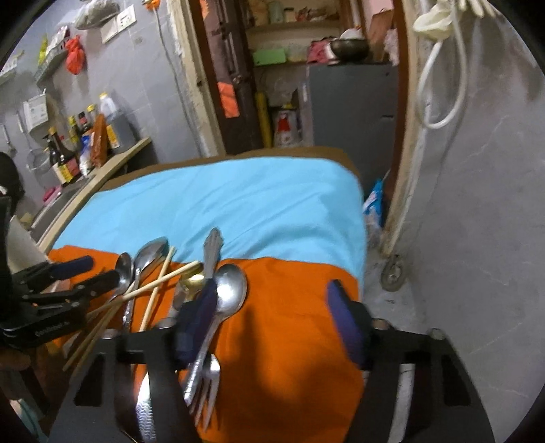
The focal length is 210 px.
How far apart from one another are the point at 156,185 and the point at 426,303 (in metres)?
0.977

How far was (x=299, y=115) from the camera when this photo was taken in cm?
143.9

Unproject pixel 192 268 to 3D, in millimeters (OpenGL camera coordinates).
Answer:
(-72, -38, -182)

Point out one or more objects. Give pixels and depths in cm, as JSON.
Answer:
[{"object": "fork", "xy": [206, 392], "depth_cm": 10.6}]

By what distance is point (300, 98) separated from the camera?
1.077 meters

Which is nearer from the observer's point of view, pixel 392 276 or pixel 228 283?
pixel 228 283

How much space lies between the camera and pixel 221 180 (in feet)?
0.829

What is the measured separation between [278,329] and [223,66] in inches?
59.50

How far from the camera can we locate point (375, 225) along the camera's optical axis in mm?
961

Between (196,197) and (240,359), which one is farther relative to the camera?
(196,197)

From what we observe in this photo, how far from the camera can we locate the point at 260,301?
15.7 centimetres

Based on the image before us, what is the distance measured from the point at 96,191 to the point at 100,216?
288mm

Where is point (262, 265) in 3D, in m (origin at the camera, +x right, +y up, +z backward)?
(-0.007, -0.033, -0.180)

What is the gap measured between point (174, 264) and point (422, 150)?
30.41 inches

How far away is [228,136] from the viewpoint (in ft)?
2.550

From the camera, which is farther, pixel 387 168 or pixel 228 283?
pixel 387 168

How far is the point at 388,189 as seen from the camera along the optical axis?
0.845m

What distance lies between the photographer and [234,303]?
0.510 ft
